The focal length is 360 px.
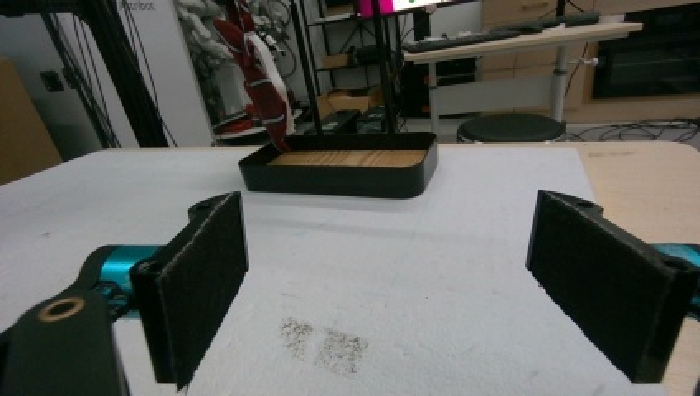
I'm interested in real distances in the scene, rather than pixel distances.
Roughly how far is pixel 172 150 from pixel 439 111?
1513mm

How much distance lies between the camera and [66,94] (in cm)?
174.5

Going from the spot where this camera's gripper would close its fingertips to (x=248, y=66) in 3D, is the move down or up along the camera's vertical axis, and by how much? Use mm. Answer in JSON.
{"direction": "up", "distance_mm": 135}

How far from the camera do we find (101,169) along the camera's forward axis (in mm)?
561

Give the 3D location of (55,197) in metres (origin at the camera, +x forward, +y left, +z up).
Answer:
(0.472, 0.390, 0.000)

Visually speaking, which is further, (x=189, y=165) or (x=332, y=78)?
(x=332, y=78)

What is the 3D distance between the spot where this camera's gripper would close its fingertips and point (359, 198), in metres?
0.216

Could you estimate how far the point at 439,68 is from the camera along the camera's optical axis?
2611 mm

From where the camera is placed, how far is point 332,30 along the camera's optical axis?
3123mm

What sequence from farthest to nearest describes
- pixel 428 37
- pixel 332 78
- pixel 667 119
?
pixel 332 78 > pixel 667 119 > pixel 428 37

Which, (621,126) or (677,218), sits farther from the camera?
(621,126)

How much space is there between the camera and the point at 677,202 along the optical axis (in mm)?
278

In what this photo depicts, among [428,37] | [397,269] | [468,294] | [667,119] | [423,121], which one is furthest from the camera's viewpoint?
[423,121]

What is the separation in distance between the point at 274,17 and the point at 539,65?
2.036m

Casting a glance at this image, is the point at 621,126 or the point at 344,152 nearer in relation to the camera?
the point at 344,152

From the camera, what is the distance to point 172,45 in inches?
84.86

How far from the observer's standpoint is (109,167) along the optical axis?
567 millimetres

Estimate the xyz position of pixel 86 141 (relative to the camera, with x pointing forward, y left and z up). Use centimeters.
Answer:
(184.1, 135.9, 29.2)

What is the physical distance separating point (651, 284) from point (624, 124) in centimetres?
265.3

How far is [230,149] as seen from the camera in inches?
21.61

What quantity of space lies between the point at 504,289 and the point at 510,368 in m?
0.052

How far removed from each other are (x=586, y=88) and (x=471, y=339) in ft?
8.327

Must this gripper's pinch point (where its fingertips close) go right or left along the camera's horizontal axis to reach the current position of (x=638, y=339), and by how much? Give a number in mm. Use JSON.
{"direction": "right", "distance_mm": 45}

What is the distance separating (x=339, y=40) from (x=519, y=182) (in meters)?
3.155

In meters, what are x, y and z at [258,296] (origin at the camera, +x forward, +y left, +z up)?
(0.227, 0.058, -0.063)

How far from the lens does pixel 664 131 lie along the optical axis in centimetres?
196.0

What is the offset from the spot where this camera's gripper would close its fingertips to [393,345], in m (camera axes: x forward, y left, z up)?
(0.065, -0.013, -0.067)
